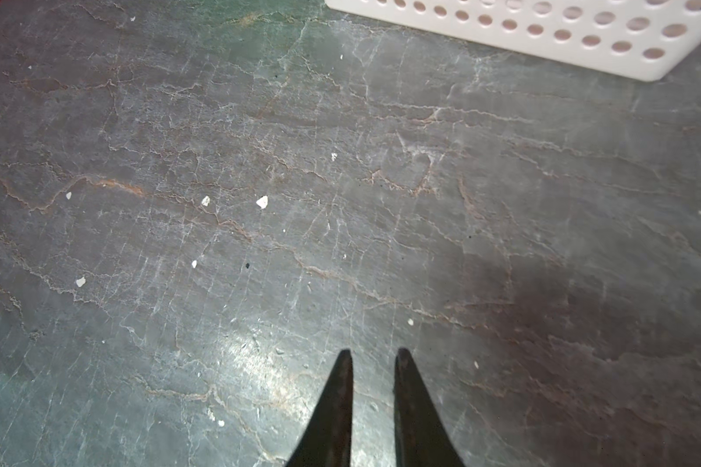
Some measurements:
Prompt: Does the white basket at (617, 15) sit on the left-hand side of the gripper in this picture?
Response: No.

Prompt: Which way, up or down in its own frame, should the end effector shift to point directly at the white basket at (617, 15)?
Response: up

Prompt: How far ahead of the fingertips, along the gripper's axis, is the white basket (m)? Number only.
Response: 0.11

